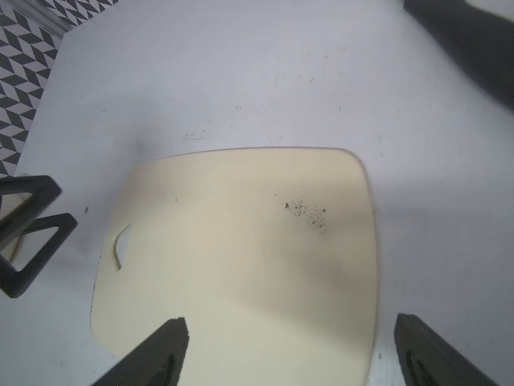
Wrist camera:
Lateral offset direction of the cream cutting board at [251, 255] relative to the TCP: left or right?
left
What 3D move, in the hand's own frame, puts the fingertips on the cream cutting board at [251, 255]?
left: 0.5 inches / down: 0.9 inches / forward: 2.6 inches
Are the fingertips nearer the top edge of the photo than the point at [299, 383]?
yes
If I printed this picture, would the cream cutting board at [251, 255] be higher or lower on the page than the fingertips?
higher
